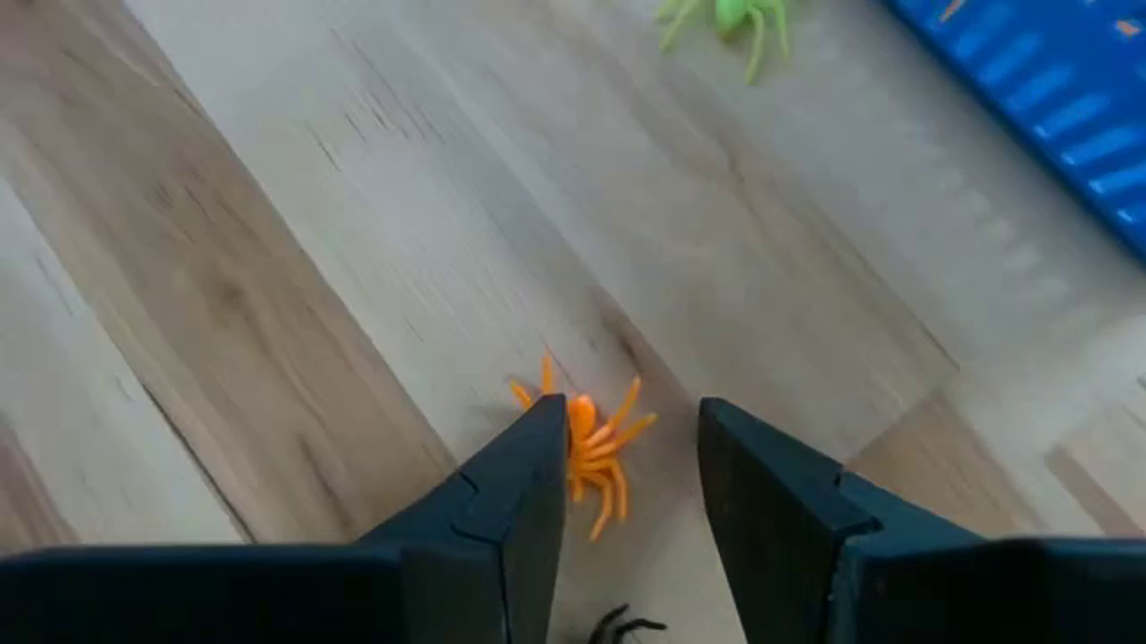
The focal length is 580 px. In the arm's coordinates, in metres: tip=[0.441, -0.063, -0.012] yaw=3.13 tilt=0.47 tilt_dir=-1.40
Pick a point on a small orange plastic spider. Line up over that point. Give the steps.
Small orange plastic spider: pixel (591, 449)
Where the gripper would land: (639, 422)
Gap right in the picture ~ -0.009 m
Gap up in the picture ~ -0.004 m
Picture right, in the arm's axes = (cos(yaw), sin(yaw)) = (cos(3.13), sin(3.13)) = (-1.000, 0.012)
Picture up, in the arm's axes = (-sin(yaw), cos(yaw)) = (-0.012, -1.000)
Move = gap right * picture right + gap up * picture up = -0.009 * (-1.000, 0.012) + (-0.004) * (-0.012, -1.000) = (0.009, 0.004) m
Goal = tip + move = (0.441, -0.063) + (0.009, 0.004) = (0.450, -0.059) m
Length of the move = sqrt(0.009**2 + 0.004**2) = 0.010 m
Lined up already (within 0.02 m)? 0.010 < 0.02, so yes
